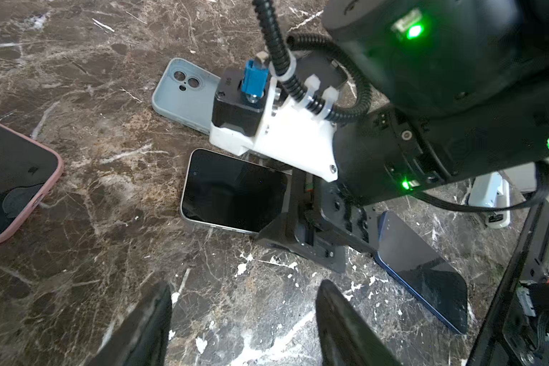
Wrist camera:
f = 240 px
The pink-cased phone @ [5, 235] would end up on which side, right or left, if the picture were turned through 180°?
right
After exchanging the two side halves of this picture, would the right half contain the part of the light blue phone case @ [182, 102]?
yes
